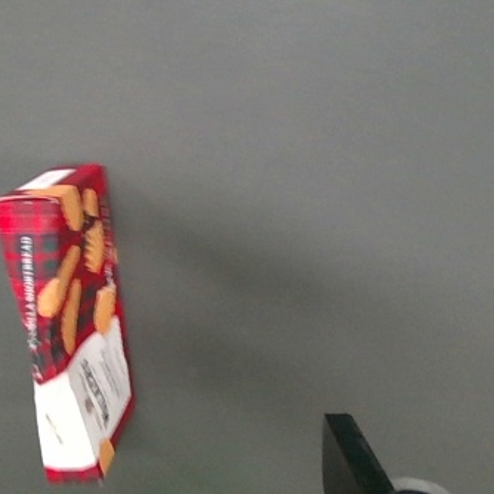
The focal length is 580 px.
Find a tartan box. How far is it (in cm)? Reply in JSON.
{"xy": [52, 222], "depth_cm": 35.5}
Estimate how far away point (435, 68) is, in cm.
39.4
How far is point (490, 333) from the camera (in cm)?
44.7
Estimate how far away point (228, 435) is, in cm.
50.0
